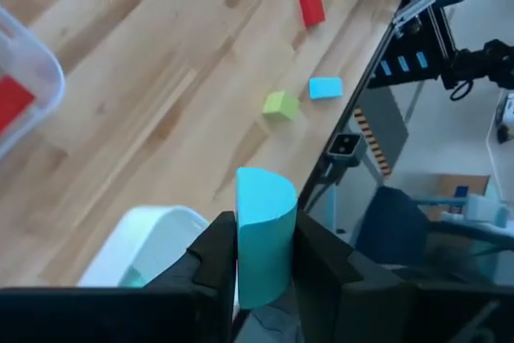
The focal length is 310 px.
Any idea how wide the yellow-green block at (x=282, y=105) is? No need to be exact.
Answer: 41 mm.
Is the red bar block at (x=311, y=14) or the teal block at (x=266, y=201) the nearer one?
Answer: The teal block.
